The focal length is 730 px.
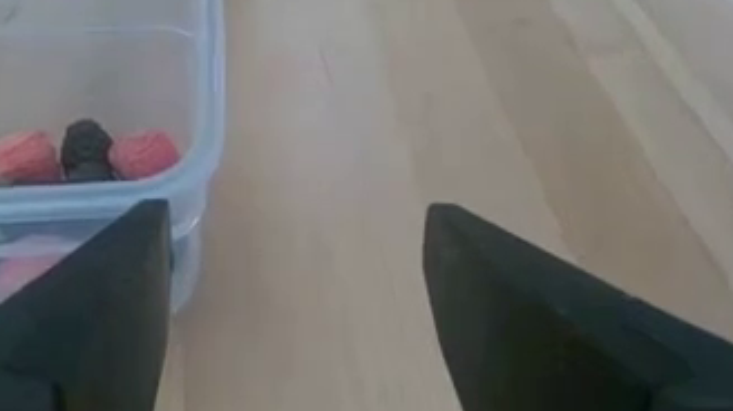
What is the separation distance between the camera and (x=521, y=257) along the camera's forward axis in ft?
0.297

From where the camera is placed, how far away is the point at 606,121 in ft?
1.064

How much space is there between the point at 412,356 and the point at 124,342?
167mm

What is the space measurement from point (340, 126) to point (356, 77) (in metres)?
0.035

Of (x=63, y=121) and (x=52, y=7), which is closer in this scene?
(x=52, y=7)

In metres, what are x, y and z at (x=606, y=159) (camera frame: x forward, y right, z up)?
(0.309, 0.093, 0.019)

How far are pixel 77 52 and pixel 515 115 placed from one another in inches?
7.23

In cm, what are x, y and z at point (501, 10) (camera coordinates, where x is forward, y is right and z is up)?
(38.1, 6.7, 10.0)

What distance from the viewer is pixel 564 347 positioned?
0.075m

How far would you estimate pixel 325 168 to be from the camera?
0.293 m

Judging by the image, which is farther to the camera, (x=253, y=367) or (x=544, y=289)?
(x=253, y=367)

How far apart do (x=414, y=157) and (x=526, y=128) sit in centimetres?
5.1

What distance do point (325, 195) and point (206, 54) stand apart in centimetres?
9.7

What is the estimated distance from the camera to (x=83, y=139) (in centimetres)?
26.2

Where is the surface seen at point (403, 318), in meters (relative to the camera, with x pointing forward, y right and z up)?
(0.248, 0.011, -0.036)

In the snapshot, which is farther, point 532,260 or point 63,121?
point 63,121

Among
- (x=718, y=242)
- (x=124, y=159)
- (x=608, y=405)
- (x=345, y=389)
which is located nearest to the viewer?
(x=608, y=405)

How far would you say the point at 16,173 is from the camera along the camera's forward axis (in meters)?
0.244

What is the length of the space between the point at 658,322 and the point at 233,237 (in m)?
0.204

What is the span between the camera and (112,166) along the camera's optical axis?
263 mm

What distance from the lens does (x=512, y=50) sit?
0.356 metres

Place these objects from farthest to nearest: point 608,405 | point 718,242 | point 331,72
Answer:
point 331,72, point 718,242, point 608,405

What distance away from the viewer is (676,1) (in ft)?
1.291
